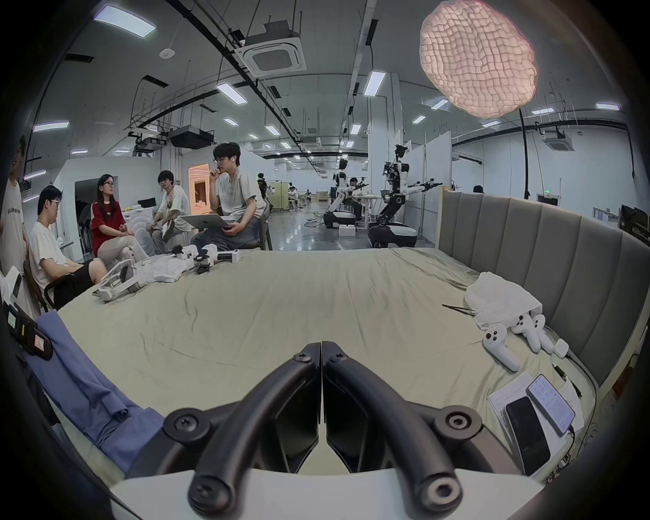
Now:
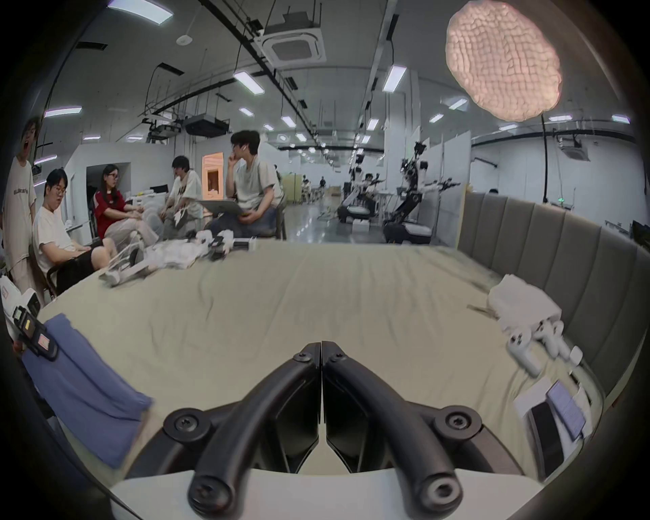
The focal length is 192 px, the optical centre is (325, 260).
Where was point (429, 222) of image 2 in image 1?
[414, 223]
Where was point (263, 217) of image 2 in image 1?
[247, 229]
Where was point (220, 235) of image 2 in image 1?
[205, 248]
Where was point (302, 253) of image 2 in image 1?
[283, 262]
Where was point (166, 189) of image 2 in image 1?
[153, 203]
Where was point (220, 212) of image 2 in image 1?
[204, 227]
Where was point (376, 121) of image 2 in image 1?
[359, 125]
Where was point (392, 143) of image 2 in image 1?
[376, 146]
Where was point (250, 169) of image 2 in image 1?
[232, 181]
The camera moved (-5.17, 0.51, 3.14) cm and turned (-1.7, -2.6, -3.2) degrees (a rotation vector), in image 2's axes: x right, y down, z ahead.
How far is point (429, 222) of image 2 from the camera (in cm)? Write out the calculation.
Same point in image 1: (414, 223)
Lens distortion: too large to triangulate
Depth by eye ~ 342.8 cm
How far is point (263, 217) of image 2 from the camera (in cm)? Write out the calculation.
Same point in image 1: (247, 229)
Lens distortion: small
Without the rotation = (247, 229) rotated by (1.7, 2.6, 3.2) degrees = (259, 220)
Parallax in x = 259 - 263 = -4 px, too small to triangulate
Depth by eye ~ 136.3 cm
